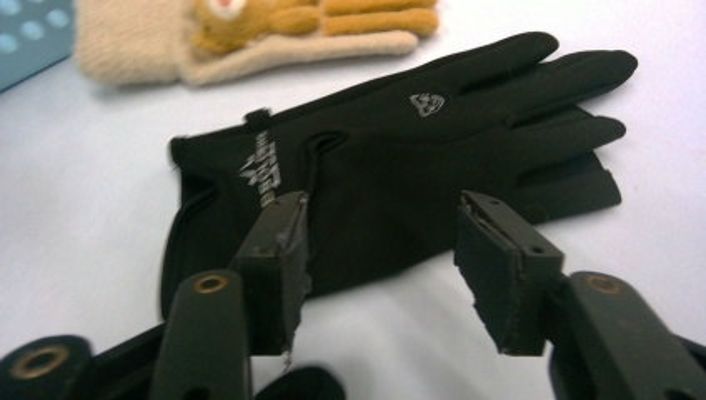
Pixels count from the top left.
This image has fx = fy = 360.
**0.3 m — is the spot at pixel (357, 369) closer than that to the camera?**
yes

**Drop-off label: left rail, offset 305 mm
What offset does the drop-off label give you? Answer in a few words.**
305 mm

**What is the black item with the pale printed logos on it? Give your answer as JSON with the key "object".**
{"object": "glove"}

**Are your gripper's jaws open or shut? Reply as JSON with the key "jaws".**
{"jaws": "open"}

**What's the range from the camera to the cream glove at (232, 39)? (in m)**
0.193 m

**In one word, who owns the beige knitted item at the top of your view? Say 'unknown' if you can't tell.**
Unknown

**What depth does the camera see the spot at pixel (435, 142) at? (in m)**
0.151 m

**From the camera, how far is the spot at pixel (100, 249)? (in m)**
0.159 m

